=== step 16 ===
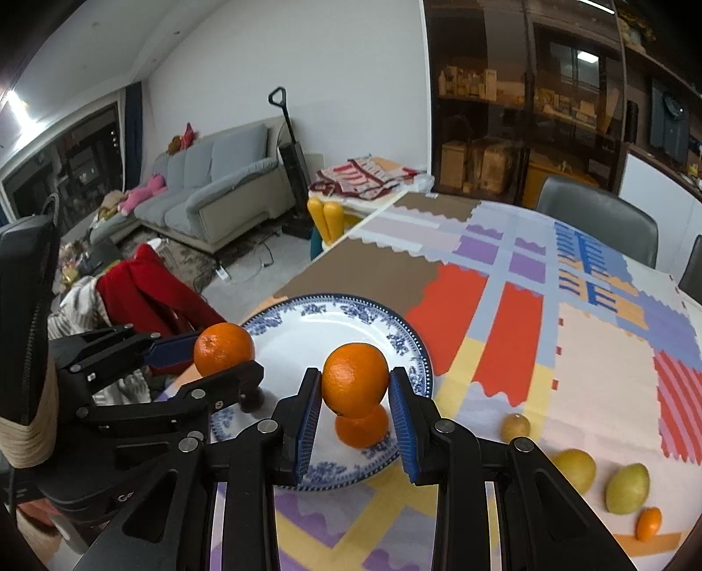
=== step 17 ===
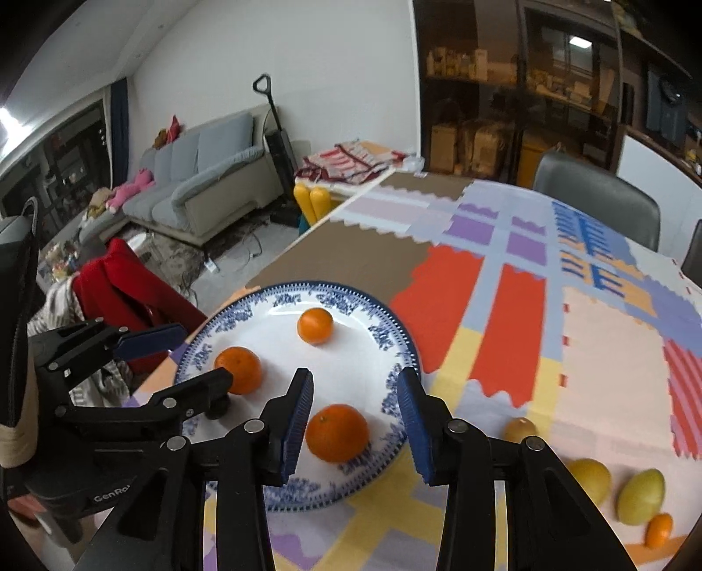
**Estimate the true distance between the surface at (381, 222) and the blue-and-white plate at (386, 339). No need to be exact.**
Around 0.22 metres

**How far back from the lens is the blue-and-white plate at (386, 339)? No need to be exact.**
Around 0.23 metres

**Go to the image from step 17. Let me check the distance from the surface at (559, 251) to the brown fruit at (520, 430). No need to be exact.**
Around 0.30 metres

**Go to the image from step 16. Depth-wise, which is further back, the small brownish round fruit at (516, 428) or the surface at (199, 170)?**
The surface at (199, 170)

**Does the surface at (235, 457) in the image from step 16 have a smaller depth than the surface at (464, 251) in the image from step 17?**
Yes

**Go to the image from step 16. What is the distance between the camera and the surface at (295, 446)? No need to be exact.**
Around 0.07 metres

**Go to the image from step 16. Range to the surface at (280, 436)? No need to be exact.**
Around 0.08 metres

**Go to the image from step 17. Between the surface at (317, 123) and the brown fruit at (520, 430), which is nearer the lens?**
The brown fruit at (520, 430)

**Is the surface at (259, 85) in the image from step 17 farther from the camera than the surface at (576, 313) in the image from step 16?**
Yes

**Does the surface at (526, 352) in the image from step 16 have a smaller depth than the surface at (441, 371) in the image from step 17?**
No

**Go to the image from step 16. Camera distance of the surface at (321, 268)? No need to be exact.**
Around 0.39 metres

